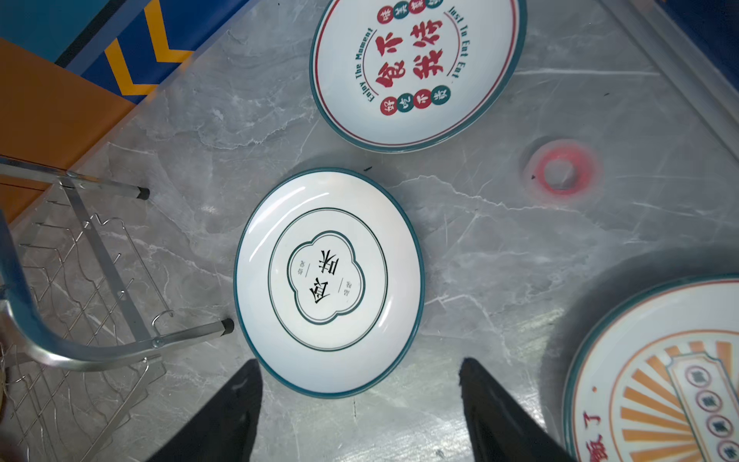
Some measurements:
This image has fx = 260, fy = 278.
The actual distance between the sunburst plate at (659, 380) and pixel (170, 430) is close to 47.6 cm.
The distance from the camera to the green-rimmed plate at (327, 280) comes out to 26.4 cm.
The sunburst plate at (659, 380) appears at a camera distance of 17.6 cm.
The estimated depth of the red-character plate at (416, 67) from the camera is 25.6 cm.
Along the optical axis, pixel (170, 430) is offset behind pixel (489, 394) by 24.1 cm.
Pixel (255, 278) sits 28.3 cm from the camera.
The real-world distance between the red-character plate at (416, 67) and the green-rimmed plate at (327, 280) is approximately 21.7 cm.
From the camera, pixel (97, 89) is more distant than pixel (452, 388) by 17.0 cm.
